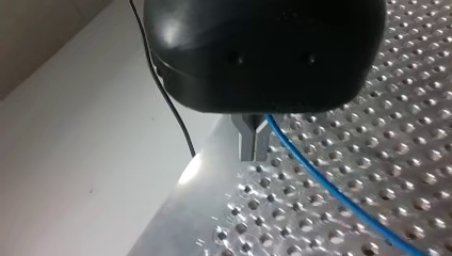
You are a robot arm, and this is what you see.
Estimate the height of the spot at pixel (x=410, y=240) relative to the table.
Its height is 0.000 m.
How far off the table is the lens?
The camera is at 0.209 m.
